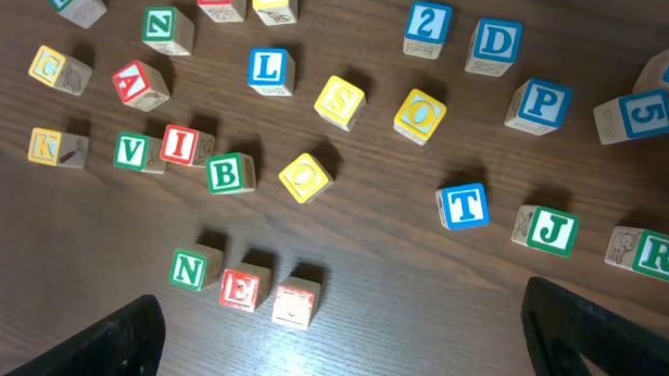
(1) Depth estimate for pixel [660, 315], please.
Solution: Estimated at 0.261 m.
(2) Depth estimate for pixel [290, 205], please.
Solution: Estimated at 0.306 m.
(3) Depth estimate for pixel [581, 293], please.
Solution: Estimated at 0.270 m.
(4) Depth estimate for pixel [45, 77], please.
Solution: Estimated at 0.312 m.
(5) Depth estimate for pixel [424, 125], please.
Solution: Estimated at 0.261 m.
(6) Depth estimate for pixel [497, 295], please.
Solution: Estimated at 0.279 m.
